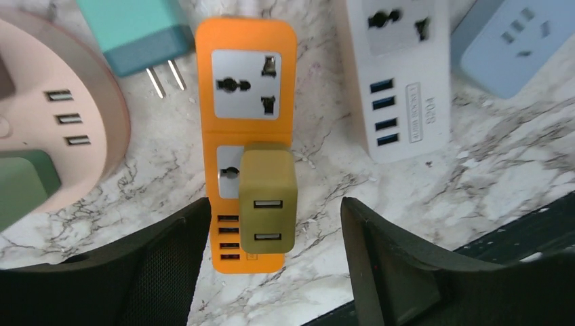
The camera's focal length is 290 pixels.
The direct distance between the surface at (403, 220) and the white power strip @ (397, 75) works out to 12.5 centimetres.
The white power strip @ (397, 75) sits 15.2 centimetres from the camera.
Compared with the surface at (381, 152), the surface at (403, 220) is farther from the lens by 6.1 centimetres.
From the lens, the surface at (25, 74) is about 13.9 centimetres away.
